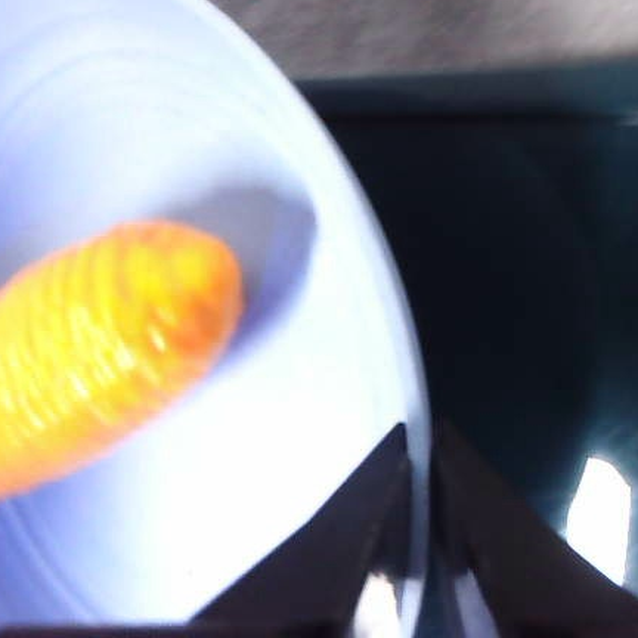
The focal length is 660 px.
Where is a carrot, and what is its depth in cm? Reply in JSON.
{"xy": [55, 365], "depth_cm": 13.3}
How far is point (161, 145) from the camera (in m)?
0.157
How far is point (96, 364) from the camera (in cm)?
13.1
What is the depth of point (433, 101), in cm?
16.5
